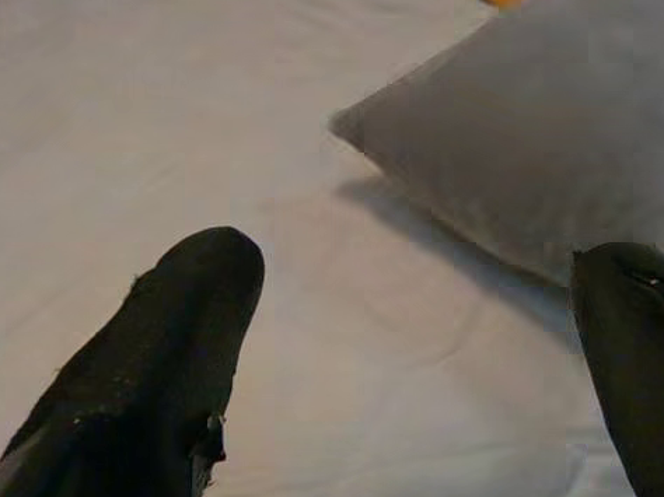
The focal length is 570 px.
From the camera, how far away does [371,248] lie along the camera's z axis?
16.44 inches

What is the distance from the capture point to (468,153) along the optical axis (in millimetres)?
336

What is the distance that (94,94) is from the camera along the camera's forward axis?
634 millimetres

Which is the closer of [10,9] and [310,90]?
[310,90]

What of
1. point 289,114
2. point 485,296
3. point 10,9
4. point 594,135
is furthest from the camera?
point 10,9

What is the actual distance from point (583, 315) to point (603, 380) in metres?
0.013

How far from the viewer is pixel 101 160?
0.532m

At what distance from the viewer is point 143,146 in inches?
21.59

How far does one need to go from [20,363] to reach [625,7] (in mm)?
449

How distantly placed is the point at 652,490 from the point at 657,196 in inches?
9.84

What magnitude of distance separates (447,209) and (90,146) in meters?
0.370

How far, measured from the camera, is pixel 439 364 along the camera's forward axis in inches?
13.54

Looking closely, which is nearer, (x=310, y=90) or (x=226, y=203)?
(x=226, y=203)

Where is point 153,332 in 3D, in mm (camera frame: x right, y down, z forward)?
(-21, 10, 70)

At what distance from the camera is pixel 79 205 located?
481 millimetres

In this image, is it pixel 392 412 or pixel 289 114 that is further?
pixel 289 114

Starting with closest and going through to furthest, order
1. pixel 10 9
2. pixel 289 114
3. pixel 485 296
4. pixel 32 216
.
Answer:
pixel 485 296 → pixel 32 216 → pixel 289 114 → pixel 10 9

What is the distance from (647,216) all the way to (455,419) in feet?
0.500

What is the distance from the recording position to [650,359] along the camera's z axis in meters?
0.074

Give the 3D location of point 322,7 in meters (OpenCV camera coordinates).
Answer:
(-0.013, -0.348, 0.806)

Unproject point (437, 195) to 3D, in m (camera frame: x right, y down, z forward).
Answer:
(0.067, -0.033, 0.354)

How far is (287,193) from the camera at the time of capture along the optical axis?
1.568 ft

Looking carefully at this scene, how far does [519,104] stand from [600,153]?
58 mm
